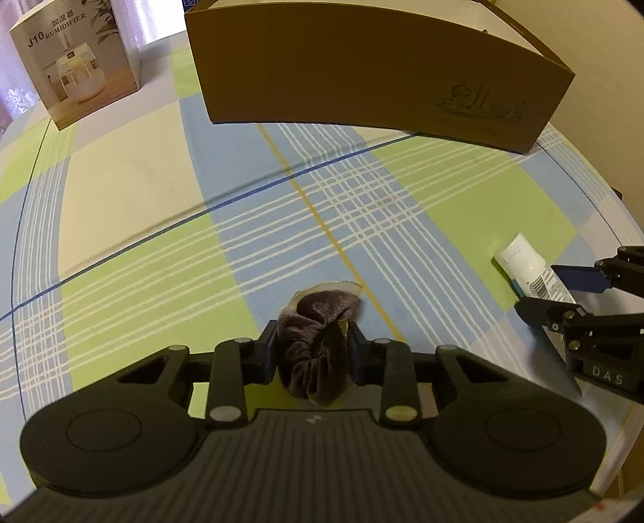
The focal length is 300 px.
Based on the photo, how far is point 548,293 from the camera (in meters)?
0.160

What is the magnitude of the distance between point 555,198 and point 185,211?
34.6 centimetres

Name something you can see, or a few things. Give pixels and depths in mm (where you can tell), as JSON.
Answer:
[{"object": "white tube", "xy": [527, 265], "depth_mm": 167}, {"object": "humidifier carton", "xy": [75, 68]}, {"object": "crumpled brown velvet scrunchie", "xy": [317, 342], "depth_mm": 130}, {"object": "plaid tablecloth", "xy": [161, 241], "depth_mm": 199}]

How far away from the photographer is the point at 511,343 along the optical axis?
0.164 meters

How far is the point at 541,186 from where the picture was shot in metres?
0.236

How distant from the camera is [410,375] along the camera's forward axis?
7.7 centimetres

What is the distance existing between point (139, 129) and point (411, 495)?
34.9cm

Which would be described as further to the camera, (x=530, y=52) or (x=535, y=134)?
(x=535, y=134)

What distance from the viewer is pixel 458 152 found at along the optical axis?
252mm

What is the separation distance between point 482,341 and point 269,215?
0.170 metres

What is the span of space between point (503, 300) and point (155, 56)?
55.5 centimetres

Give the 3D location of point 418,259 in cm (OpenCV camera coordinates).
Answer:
(7.1, 0.3, 19.6)

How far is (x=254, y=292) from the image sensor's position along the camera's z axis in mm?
184

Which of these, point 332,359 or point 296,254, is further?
point 296,254

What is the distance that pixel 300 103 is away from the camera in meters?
0.238

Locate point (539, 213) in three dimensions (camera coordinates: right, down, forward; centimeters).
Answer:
(20.9, -3.9, 21.9)

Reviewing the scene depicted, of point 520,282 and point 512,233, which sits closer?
point 520,282

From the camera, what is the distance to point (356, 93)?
0.741 ft
